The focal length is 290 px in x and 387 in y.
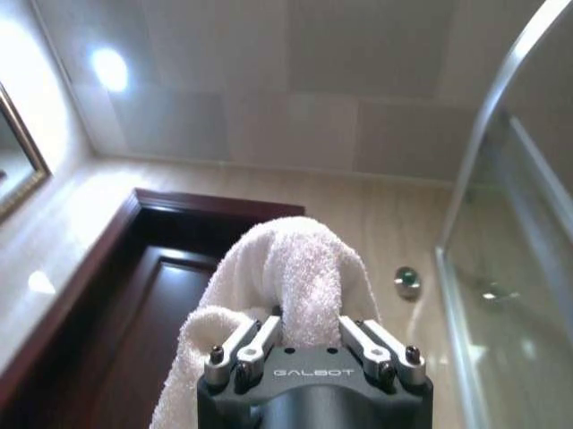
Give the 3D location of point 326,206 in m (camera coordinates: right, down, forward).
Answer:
(0.153, -0.041, 1.253)

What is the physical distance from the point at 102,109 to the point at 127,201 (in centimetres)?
41.6

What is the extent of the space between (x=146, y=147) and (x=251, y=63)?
69.5 centimetres

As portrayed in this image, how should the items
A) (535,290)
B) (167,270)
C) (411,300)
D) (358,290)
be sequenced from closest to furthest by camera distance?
(358,290), (535,290), (411,300), (167,270)

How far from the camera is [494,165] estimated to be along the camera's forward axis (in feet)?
2.546

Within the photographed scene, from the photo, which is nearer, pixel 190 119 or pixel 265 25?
pixel 265 25

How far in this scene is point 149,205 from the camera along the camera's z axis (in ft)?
4.252

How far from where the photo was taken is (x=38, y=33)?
1.283m

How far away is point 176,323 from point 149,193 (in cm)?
52.1

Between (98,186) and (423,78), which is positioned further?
(98,186)

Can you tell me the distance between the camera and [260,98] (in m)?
1.256

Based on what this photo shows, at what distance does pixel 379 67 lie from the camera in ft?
3.588

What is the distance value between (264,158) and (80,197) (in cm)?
89.0

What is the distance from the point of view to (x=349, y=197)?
1281 millimetres

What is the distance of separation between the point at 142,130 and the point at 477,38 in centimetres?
144.5

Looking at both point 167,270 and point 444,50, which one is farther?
point 167,270

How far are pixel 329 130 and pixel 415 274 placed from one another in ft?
1.874

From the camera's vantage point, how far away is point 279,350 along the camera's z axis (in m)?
0.152

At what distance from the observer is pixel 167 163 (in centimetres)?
151.1

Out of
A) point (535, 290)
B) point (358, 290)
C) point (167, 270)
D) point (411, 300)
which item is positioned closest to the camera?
point (358, 290)

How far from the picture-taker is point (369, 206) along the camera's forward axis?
4.065 ft

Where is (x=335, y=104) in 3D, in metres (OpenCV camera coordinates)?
(0.183, -0.355, 1.202)

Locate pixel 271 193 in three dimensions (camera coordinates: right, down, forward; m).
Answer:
(-0.084, -0.088, 1.322)
